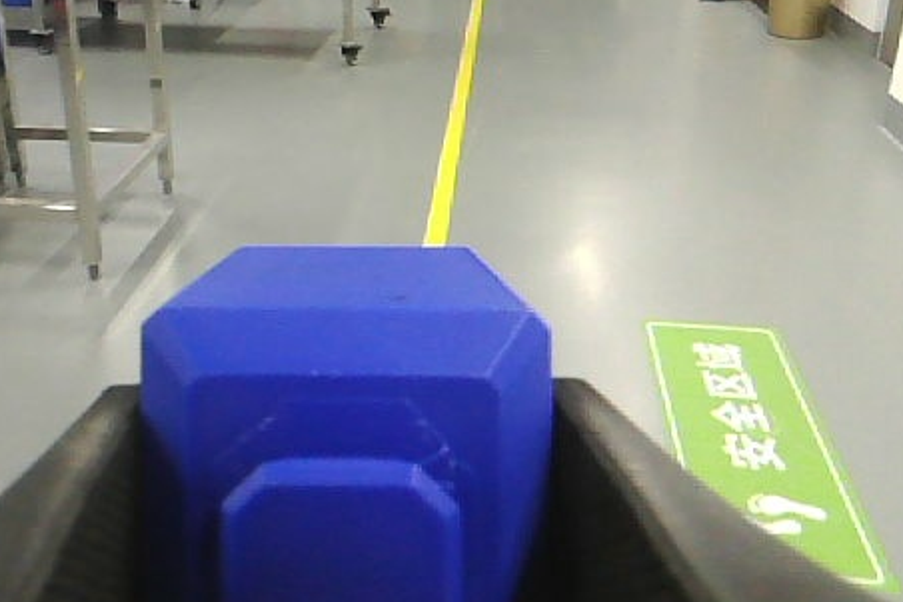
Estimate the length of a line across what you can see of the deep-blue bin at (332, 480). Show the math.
Actual size ≈ 4.3 cm
Endpoints: (144, 480), (544, 480)
Size in pixels = 544 - 144 = 400 px
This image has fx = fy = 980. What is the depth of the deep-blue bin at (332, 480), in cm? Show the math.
Depth = focal length · actual size / size in pixels = 980 · 4.3 / 400 = 10.5 cm
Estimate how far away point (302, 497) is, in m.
0.09
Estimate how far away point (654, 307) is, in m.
2.27
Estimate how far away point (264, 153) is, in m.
3.25
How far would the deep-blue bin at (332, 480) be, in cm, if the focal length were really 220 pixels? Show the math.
Depth = focal length · actual size / size in pixels = 220 · 4.3 / 400 = 2.4 cm
